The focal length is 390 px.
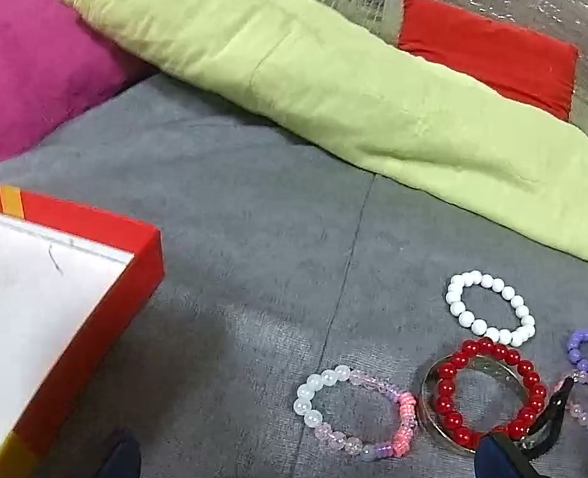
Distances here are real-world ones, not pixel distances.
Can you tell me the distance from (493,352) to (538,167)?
26.2 centimetres

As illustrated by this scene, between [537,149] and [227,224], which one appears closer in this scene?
[227,224]

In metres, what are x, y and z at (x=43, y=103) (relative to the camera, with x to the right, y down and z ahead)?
(-0.253, -0.154, 0.329)

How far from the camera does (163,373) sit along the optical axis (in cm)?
15.9

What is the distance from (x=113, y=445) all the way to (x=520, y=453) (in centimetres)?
11.0

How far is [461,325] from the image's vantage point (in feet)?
0.701

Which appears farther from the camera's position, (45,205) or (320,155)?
(320,155)

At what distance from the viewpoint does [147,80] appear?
406 millimetres

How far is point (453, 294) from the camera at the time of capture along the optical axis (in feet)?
0.747

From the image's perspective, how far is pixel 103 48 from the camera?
0.369 meters

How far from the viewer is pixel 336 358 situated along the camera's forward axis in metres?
0.183

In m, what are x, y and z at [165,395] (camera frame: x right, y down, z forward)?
(-0.056, 0.065, 0.151)

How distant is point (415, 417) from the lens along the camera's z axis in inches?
6.31

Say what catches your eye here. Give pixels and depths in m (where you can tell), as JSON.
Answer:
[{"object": "red box", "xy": [83, 369], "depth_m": 0.137}, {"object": "silver bangle", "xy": [428, 395]}, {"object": "long green pillow", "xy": [370, 95], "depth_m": 0.329}, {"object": "grey blanket", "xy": [243, 216], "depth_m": 0.265}, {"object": "magenta cushion", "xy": [0, 57]}]

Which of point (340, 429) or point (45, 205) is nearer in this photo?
point (340, 429)

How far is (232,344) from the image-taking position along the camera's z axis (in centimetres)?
18.0

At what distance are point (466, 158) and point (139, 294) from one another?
303 mm

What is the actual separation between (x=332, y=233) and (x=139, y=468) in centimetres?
20.0
